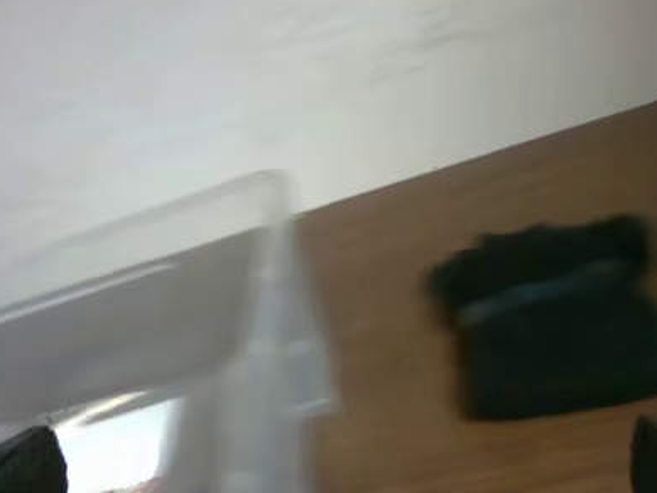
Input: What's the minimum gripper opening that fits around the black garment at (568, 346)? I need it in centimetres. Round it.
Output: 11 cm
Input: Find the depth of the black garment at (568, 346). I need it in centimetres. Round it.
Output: 29 cm
